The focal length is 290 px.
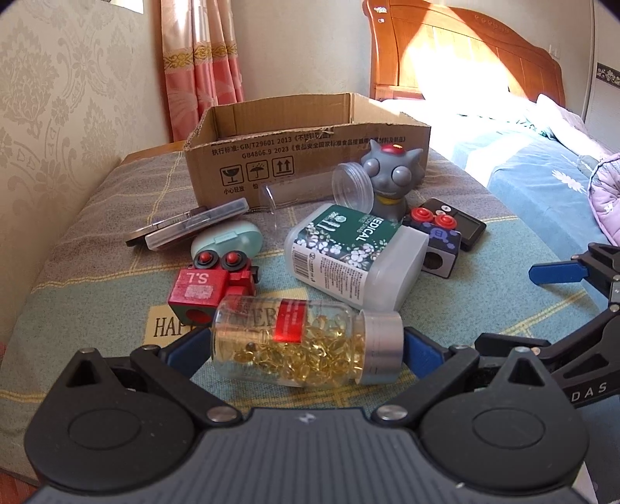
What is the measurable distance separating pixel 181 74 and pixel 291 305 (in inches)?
36.24

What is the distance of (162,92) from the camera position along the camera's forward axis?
0.76 meters

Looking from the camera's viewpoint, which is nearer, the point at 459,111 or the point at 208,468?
the point at 208,468

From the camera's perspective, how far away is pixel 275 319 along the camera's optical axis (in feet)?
0.43

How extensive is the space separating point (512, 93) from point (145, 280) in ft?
6.90

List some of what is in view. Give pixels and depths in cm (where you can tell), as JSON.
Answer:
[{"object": "clear jar", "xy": [310, 190]}, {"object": "mint case", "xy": [229, 242], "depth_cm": 21.8}, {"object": "bed", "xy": [543, 163], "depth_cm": 73.9}, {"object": "white cotton-swab tub", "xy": [353, 256], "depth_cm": 17.1}, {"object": "cardboard box", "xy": [310, 151], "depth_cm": 26.1}, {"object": "red toy block", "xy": [211, 287], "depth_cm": 17.7}]

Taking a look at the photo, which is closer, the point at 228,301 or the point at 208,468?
the point at 208,468

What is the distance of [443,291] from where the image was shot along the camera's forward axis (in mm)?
203

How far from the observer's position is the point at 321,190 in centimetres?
28.7

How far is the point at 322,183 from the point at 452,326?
0.18m

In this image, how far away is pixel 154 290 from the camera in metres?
0.21

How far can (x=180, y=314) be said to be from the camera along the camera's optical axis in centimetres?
17.7

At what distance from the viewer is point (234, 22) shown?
40.08 inches

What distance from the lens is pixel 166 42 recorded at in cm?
62.9

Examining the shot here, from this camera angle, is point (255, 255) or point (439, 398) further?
point (255, 255)

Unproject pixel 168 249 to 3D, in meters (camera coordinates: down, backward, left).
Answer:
(-0.010, -0.249, 0.129)

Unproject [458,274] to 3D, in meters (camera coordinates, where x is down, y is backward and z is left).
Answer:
(0.011, -0.216, -0.125)

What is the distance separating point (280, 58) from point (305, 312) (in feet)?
4.96
